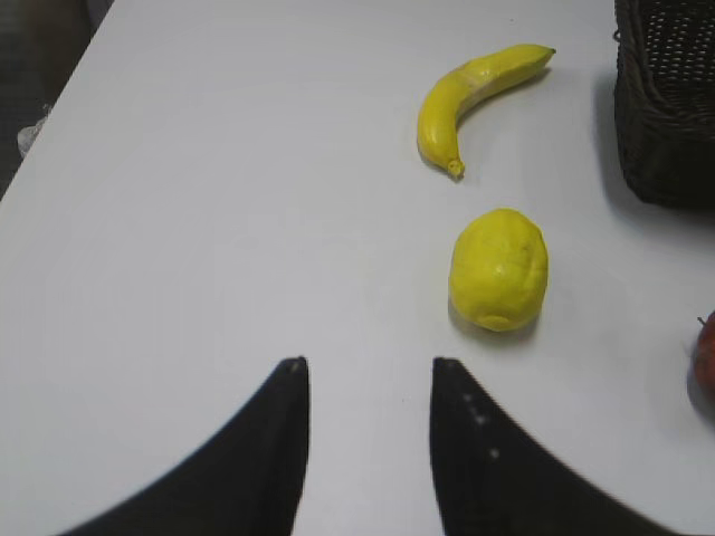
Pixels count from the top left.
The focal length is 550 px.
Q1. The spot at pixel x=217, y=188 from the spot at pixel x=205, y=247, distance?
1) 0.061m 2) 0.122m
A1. 1

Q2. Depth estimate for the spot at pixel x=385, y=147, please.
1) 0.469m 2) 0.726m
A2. 1

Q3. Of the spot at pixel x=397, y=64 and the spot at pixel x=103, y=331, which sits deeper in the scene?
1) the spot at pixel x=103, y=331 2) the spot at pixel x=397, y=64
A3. 2

